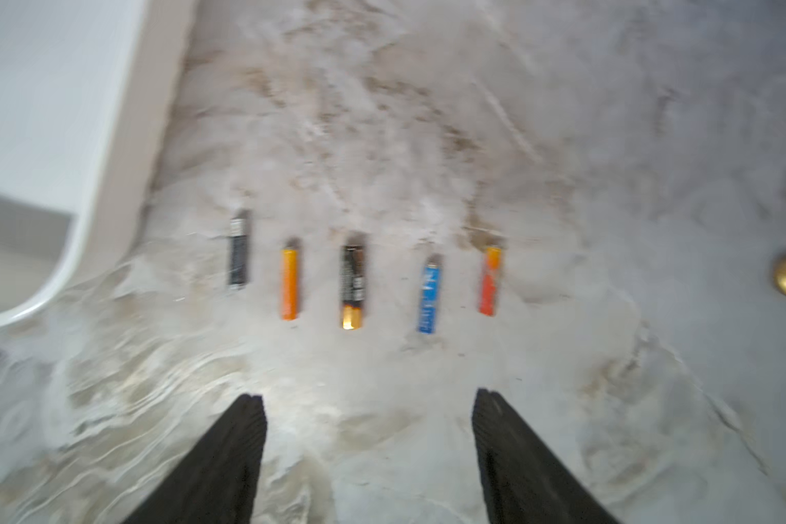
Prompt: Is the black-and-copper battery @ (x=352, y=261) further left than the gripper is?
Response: Yes.

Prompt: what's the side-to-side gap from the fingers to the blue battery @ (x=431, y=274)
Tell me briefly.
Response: About 37 mm right.

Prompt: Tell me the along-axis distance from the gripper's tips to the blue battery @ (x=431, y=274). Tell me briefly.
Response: 121 mm or so.

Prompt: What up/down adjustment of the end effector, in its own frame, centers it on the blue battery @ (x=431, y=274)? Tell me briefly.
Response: Move 44 mm down.

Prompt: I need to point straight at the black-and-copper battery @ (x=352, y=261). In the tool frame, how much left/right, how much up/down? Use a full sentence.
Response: It's 13 mm left and 34 mm down in the gripper's frame.

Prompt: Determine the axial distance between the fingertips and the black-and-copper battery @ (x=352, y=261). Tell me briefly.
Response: Roughly 119 mm ahead of the tips.

